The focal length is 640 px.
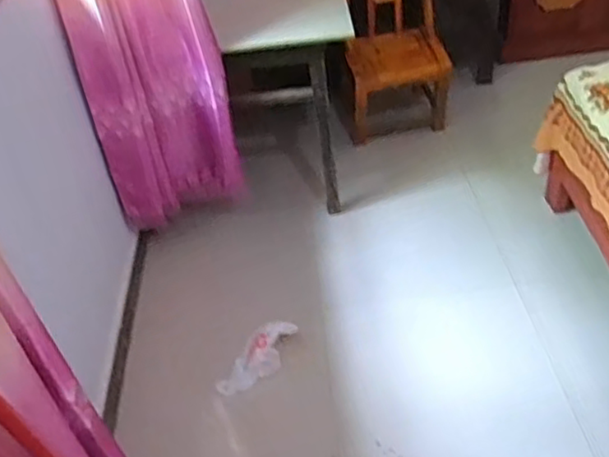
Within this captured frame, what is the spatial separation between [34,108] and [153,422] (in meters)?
1.46

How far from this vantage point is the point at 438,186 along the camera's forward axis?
2179 millimetres

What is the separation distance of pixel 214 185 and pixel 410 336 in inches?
31.44

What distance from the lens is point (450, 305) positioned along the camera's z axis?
2.01m

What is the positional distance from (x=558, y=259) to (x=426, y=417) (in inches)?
24.21

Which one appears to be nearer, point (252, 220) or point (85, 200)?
point (85, 200)

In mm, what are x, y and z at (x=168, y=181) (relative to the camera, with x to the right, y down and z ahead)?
(-421, -147, 1968)

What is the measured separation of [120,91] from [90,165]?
230mm

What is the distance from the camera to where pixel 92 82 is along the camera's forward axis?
5.647 ft

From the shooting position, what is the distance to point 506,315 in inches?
73.71

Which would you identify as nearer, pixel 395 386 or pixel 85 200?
pixel 85 200

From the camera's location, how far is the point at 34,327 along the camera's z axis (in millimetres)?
953

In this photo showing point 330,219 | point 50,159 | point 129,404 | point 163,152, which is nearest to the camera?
point 50,159

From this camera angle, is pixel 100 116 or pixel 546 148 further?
pixel 546 148

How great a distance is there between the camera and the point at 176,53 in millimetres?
1787

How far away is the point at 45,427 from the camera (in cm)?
82.3

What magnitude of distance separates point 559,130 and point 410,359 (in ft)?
2.74

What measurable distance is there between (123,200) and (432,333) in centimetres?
105.2

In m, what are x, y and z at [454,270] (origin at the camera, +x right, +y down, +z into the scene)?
(0.484, 0.136, 2.053)

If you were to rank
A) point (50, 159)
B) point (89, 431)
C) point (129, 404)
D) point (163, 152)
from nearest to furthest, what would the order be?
point (89, 431) < point (50, 159) < point (163, 152) < point (129, 404)

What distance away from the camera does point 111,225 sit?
1877mm

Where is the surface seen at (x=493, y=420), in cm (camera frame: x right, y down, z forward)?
(52.4, 53.2, 176.8)

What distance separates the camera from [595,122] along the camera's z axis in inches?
66.51
